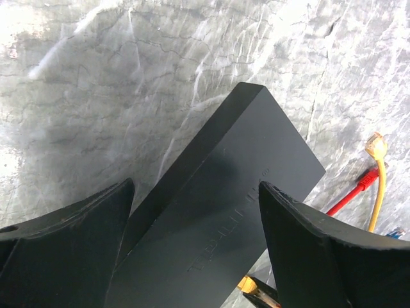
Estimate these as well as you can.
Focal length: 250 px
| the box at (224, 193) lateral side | right |
